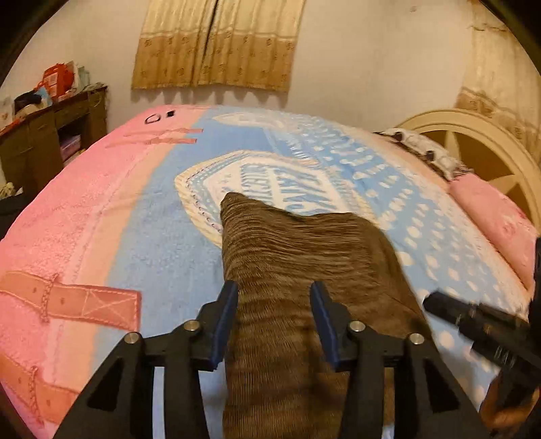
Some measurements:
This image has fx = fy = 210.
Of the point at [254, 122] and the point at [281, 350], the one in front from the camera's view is the point at [281, 350].
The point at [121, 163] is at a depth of 36 centimetres.
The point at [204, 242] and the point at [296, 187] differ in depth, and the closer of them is the point at [204, 242].
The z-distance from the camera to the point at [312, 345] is 13 centimetres.
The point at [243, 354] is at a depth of 12 centimetres.
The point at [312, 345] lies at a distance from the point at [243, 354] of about 5 centimetres.
